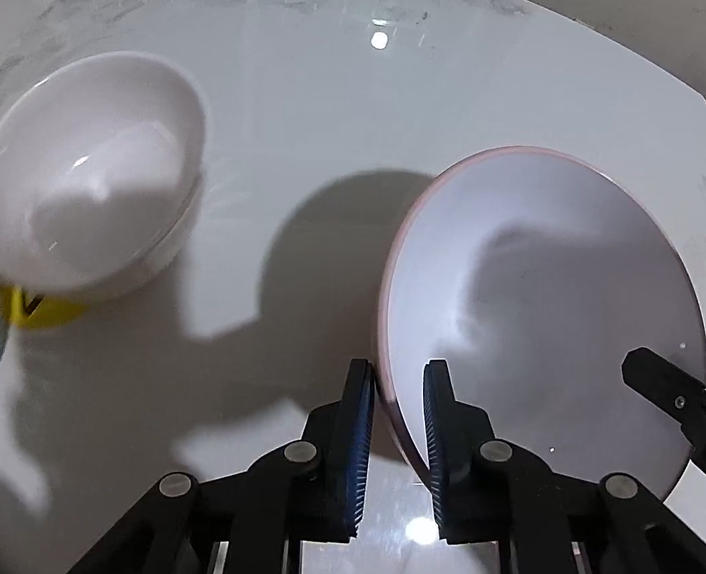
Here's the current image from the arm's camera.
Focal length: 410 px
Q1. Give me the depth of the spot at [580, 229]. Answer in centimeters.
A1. Around 17.0 centimeters.

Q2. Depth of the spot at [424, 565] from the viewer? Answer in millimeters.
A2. 169 millimeters or so.

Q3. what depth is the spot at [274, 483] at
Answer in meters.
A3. Roughly 0.070 meters.

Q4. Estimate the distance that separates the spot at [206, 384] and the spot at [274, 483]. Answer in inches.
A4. I get 4.7 inches.

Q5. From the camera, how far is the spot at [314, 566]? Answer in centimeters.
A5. Around 16.0 centimeters.

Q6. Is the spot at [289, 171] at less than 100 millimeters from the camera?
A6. no

